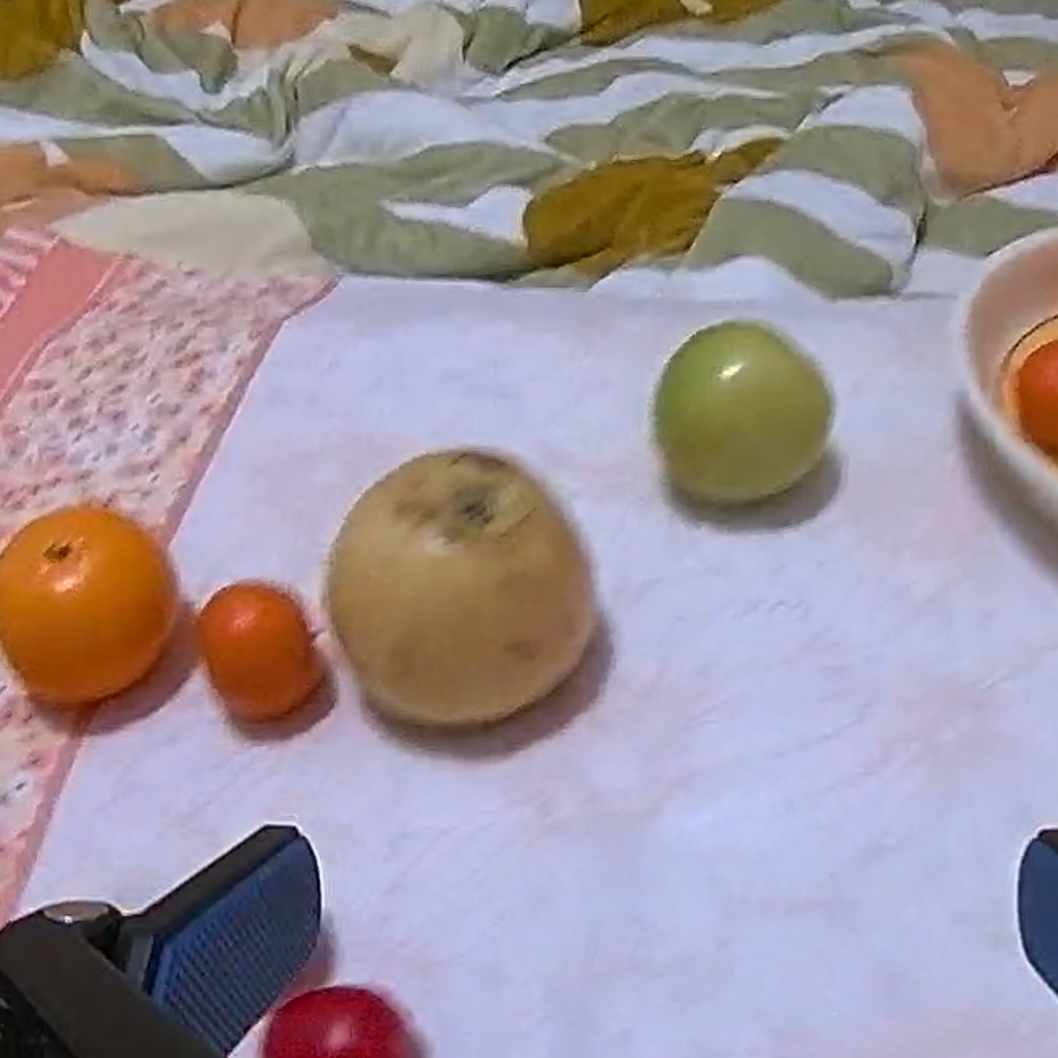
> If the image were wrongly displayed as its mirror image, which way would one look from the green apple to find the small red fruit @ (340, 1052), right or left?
Right.
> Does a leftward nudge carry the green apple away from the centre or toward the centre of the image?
Toward the centre.
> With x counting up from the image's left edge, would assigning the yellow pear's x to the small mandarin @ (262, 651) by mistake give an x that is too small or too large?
Too large.
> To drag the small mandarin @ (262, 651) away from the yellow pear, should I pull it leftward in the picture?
Yes.
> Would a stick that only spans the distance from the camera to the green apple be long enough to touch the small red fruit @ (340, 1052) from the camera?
Yes.
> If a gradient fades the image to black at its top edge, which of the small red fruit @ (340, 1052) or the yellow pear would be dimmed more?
The yellow pear.
